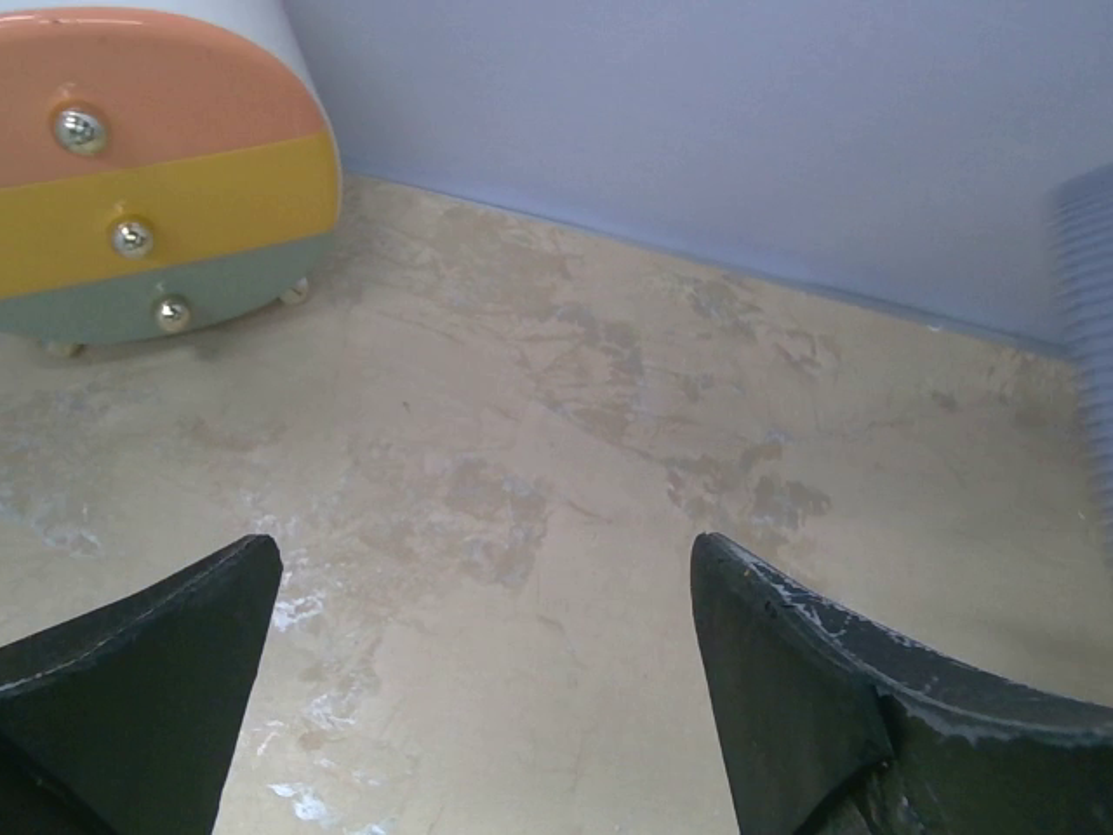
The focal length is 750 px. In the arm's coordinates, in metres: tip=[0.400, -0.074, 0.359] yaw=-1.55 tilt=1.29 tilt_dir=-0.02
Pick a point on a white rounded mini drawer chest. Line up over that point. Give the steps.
White rounded mini drawer chest: pixel (73, 159)
Where the gripper would land: (416, 703)
Gap right in the picture ≈ -0.183 m
Gap up in the picture ≈ 0.217 m
Picture right, in the arm's axes = (cos(yaw), sin(yaw)) = (cos(-1.55), sin(-1.55)) = (0.021, -1.000)
Picture up, in the arm's axes = (-sin(yaw), cos(yaw)) = (1.000, 0.021)
Move = gap right × picture right + gap up × picture up = -0.183 × (0.021, -1.000) + 0.217 × (1.000, 0.021) = (0.213, 0.188) m
Goal = tip + move = (0.400, -0.074) + (0.213, 0.188) = (0.613, 0.114) m
Distance to move = √(0.213² + 0.188²) = 0.284 m
Already lined up (within 0.02 m)? 0.284 ≥ 0.02, so no
